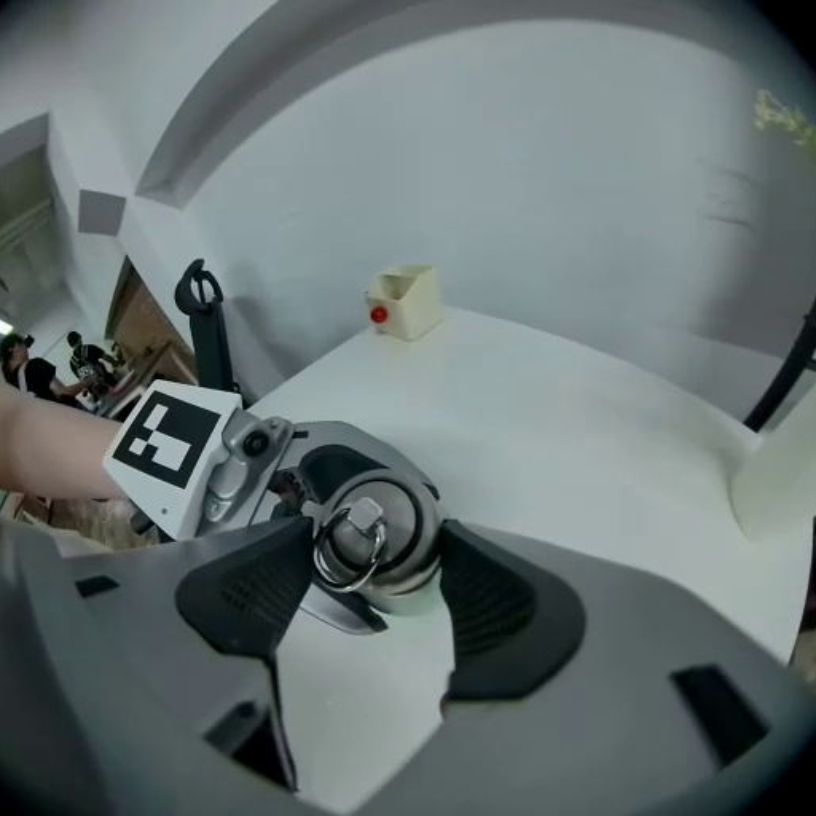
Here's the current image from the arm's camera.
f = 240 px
Edge to edge, the small cream box at (407,298) spans 0.130 metres.
The small cream box at (407,298) lies at roughly 0.376 metres from the camera.
